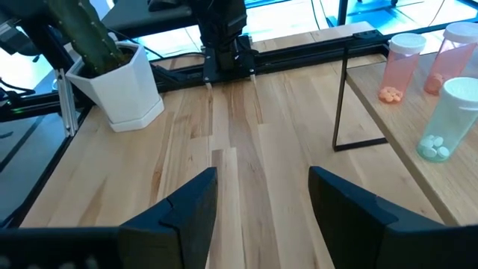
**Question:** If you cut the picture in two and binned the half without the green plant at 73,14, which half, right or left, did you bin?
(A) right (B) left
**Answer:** A

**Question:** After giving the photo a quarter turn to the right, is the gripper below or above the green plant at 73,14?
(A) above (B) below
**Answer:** B

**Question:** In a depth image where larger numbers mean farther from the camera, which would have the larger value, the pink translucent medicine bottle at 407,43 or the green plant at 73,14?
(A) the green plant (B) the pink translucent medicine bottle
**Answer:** A

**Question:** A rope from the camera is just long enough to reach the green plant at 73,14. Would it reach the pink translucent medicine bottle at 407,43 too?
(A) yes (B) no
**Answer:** A

